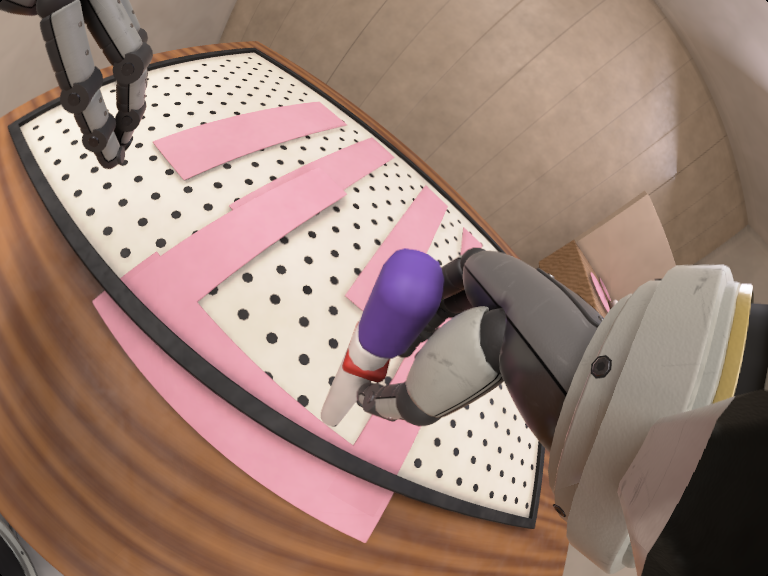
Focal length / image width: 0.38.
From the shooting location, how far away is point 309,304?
0.435m

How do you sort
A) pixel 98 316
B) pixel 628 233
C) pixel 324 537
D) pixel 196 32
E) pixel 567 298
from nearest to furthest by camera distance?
pixel 567 298 < pixel 98 316 < pixel 324 537 < pixel 628 233 < pixel 196 32

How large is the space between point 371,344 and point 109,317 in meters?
0.358

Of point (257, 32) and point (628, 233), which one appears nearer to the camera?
point (628, 233)

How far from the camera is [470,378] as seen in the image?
0.074m

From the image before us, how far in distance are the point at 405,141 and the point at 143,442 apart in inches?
91.98

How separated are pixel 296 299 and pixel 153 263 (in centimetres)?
22.3

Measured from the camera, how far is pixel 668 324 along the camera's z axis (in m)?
0.026

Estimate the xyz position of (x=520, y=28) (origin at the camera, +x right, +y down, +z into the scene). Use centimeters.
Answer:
(90.8, -172.7, 120.8)

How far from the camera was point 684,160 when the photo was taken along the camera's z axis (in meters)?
1.210

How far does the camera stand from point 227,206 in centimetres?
42.0

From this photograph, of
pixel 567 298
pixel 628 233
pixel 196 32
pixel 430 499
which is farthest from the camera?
pixel 196 32

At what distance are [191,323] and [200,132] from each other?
0.398 meters

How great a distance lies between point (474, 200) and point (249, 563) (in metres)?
2.450

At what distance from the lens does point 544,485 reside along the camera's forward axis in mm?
568

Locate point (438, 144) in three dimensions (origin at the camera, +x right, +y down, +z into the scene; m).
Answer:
(0.420, -1.107, 2.012)

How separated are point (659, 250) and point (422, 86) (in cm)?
200.1

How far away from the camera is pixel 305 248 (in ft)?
1.575

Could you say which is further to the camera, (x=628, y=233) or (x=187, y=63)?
(x=628, y=233)

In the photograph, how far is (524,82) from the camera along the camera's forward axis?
4.821 feet

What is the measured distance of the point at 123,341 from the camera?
9.58 inches

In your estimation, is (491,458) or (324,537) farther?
(491,458)

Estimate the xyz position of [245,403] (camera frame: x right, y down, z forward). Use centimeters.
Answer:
(-16.5, 13.8, 29.9)
